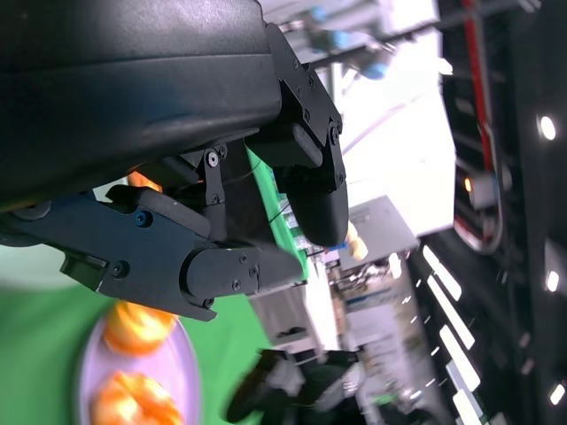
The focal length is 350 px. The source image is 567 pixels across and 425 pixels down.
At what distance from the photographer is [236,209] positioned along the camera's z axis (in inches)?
43.25

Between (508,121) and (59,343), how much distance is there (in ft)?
16.091

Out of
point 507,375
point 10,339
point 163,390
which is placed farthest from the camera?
point 507,375

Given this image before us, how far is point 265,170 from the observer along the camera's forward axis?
107.3 cm

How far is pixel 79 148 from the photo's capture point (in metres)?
0.057

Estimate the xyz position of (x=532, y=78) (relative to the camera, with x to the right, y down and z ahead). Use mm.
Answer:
(2421, -1352, 3402)

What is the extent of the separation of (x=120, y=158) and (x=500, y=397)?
261.27 inches

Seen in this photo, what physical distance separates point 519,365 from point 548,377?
1.757 ft

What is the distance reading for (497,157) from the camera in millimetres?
4279

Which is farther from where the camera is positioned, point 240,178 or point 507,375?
point 507,375

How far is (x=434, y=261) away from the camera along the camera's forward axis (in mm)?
5676

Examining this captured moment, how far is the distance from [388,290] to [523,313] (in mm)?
1911

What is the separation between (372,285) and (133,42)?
6036mm

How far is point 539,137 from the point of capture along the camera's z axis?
353.0 centimetres

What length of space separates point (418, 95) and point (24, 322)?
225.5 cm

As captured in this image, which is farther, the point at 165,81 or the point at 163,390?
the point at 163,390

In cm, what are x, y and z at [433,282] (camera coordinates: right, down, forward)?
(235.3, 113.1, 564.3)

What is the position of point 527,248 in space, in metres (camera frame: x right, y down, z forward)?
(2.921, 0.424, 4.203)

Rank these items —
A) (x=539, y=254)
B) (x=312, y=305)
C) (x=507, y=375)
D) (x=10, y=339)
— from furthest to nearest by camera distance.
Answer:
(x=507, y=375) → (x=539, y=254) → (x=312, y=305) → (x=10, y=339)

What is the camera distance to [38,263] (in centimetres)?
30.8

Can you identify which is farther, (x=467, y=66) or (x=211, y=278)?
(x=467, y=66)

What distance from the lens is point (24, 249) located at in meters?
0.300

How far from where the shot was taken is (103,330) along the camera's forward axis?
339 mm
